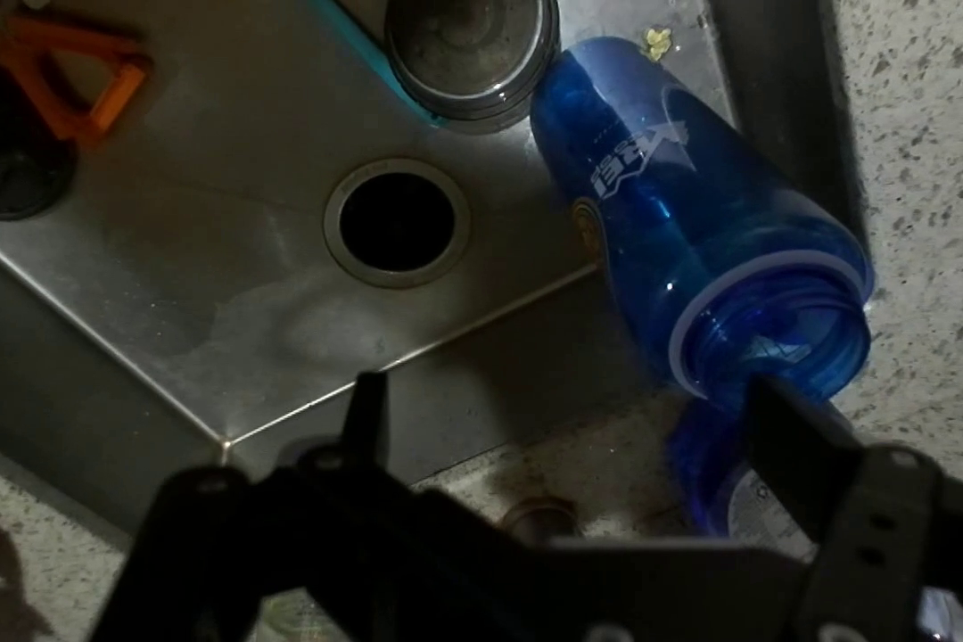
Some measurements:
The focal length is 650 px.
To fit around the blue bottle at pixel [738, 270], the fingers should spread 90mm.
